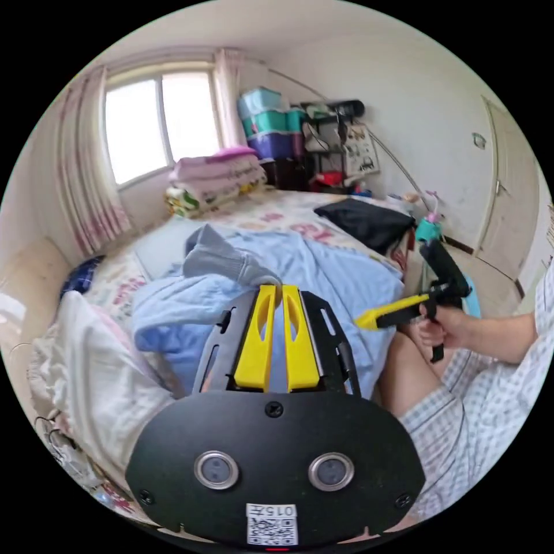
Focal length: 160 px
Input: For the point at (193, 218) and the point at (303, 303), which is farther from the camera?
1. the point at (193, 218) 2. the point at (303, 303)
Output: 1.
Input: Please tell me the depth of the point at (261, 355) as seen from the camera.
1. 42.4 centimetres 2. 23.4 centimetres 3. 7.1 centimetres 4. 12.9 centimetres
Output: 3.
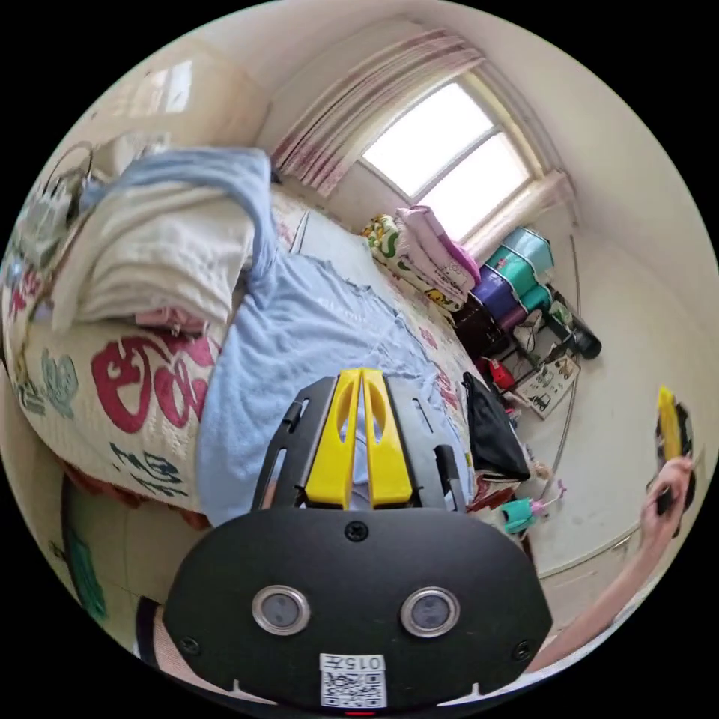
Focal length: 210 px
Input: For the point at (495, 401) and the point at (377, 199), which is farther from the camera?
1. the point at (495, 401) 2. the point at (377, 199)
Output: 2.
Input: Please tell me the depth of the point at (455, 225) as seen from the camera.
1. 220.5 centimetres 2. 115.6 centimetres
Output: 1.
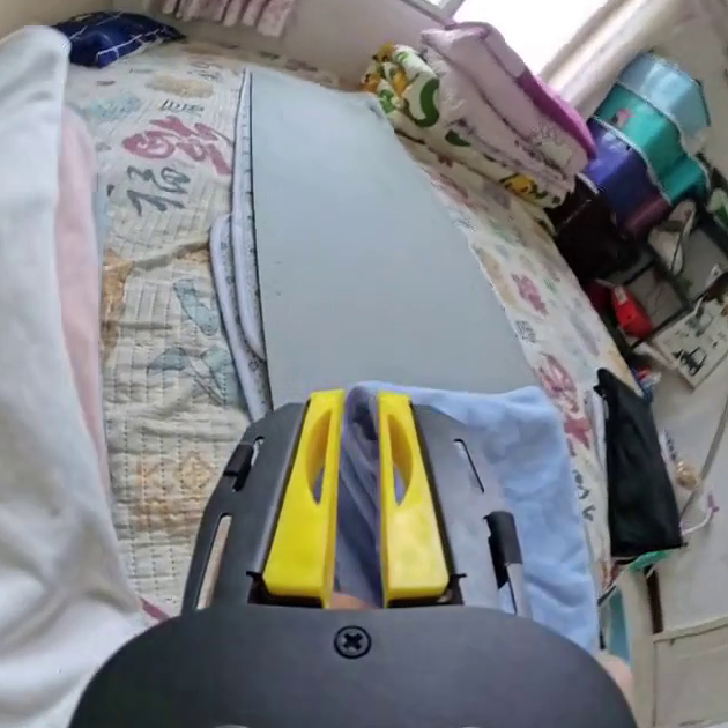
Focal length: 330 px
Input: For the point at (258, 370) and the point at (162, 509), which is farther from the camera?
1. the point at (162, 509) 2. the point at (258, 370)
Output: 2.
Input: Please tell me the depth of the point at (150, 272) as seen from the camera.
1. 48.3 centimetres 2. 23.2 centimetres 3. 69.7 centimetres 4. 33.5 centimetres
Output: 4.
